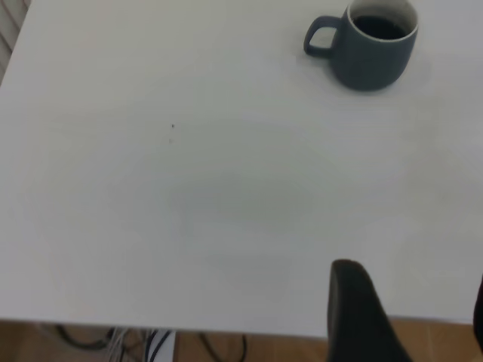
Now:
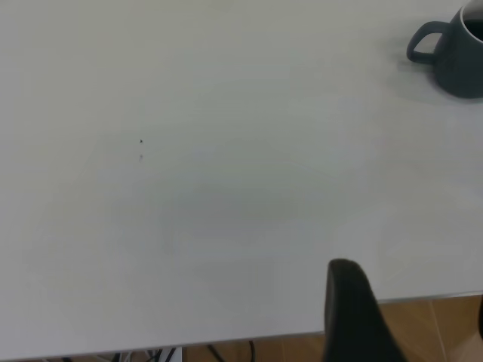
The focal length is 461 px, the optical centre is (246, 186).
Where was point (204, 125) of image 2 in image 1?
[239, 116]
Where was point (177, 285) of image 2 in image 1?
[191, 270]
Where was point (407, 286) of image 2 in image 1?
[421, 306]
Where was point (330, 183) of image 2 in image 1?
[356, 192]
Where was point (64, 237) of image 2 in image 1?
[87, 207]
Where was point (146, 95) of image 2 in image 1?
[185, 79]
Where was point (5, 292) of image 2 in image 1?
[23, 252]
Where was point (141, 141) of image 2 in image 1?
[173, 125]
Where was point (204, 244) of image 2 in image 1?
[223, 234]
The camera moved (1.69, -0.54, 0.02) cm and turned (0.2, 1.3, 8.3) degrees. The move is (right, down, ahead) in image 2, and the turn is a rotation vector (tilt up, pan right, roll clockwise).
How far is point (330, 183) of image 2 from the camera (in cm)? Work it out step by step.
In image 1: (356, 192)
Lens distortion: small
Corrected for the turn = (356, 192) rotated by (-0.2, -1.3, -8.3) degrees = (345, 178)
Shift in x = 345 − 330 = 15 px
Pixels from centre = 345 − 246 = 99 px
Depth = (focal length × move right − pixels from centre × move ahead) ÷ shift = (461 × 1.69 − 99 × 0.02) ÷ 15 = (779.09 − 1.98) ÷ 15 = 777.11 ÷ 15 = 51.8 cm
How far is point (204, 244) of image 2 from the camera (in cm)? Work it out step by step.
In image 1: (223, 234)
Lens distortion: small
Corrected for the turn = (223, 234) rotated by (-0.2, -1.3, -8.3) degrees = (220, 239)
Shift in x = 220 − 204 = 16 px
Pixels from centre = 220 − 246 = -26 px
Depth = (focal length × move right − pixels from centre × move ahead) ÷ shift = (461 × 1.69 − (-26) × 0.02) ÷ 16 = (779.09 − (-0.52)) ÷ 16 = 779.61 ÷ 16 = 48.7 cm
